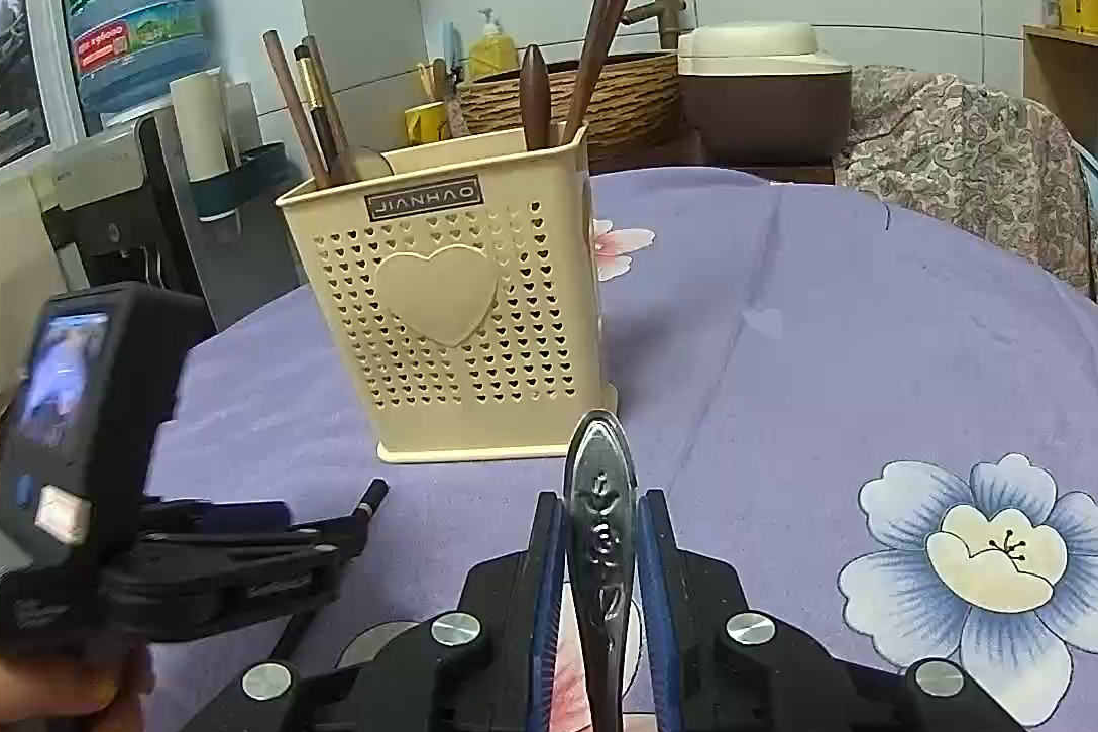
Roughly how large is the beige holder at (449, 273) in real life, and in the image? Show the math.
Actual size ~ 16.8 cm
Edges: (428, 143), (464, 459)
Size in the image = sqrt((464 - 428)**2 + (459 - 143)**2) = 318 px
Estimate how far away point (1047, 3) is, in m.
0.852
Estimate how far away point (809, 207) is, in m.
0.557
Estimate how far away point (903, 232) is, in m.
0.492
